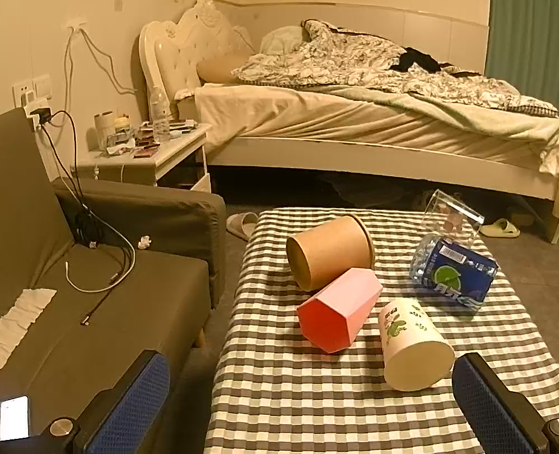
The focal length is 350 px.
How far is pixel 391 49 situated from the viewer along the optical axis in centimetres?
176.3

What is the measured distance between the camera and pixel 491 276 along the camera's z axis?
36.1 cm

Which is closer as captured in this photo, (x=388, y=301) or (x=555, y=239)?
(x=388, y=301)

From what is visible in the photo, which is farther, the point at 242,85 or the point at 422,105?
the point at 242,85

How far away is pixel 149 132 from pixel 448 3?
2554 mm

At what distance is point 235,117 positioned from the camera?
1503 millimetres

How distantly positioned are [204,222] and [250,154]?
772 millimetres

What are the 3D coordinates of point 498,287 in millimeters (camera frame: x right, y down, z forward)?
(320, 83, 428)

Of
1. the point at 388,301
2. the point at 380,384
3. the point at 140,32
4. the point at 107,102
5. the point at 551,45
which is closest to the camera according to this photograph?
the point at 380,384

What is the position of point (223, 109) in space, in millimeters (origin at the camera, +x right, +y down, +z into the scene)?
(-261, -535, 1500)

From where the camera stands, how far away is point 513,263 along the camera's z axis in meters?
1.289

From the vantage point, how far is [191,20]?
169.0cm

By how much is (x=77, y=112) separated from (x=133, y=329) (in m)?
0.901

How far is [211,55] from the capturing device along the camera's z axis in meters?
1.875

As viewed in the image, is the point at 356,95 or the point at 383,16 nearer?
the point at 356,95

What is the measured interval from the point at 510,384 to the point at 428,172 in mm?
1271

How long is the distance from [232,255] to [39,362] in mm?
895

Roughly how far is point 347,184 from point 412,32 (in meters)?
1.666

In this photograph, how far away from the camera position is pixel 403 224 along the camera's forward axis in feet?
1.916

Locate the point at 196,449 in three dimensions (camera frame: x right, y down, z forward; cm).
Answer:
(-20.8, 51.4, 67.4)

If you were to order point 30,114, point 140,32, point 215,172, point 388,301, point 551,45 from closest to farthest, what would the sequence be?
1. point 388,301
2. point 30,114
3. point 140,32
4. point 215,172
5. point 551,45

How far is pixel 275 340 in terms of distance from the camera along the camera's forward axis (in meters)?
0.368

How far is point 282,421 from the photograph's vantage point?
28.2 centimetres
